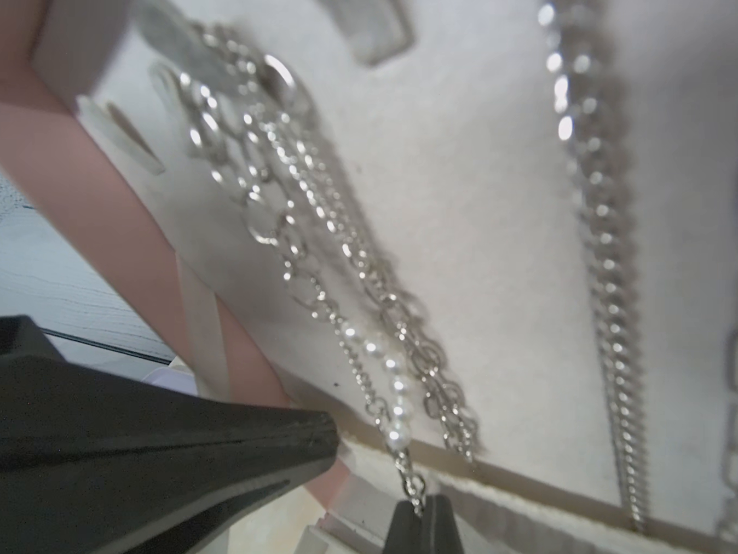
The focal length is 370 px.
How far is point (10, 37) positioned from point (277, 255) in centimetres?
5.8

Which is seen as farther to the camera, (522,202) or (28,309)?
(28,309)

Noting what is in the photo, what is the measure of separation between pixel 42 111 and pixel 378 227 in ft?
0.27

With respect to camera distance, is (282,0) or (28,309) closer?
(282,0)

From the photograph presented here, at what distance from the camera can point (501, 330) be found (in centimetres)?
6.3

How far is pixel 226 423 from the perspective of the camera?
8.8 cm

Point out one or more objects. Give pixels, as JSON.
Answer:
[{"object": "chunky silvery jewelry chain", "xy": [258, 213]}]

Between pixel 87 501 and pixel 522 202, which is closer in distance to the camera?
pixel 522 202

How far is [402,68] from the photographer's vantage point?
0.150ft

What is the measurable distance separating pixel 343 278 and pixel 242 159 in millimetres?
28

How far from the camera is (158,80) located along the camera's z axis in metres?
0.07

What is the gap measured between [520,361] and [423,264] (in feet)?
0.08

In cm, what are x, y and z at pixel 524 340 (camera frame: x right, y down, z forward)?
(2.7, 1.0, 6.1)

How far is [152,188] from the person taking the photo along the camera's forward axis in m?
0.10

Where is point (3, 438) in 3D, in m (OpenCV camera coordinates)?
(-0.060, 0.025, 0.068)

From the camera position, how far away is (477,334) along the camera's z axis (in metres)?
0.07

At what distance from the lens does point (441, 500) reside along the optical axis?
3.34 inches

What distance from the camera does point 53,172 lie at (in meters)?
0.09
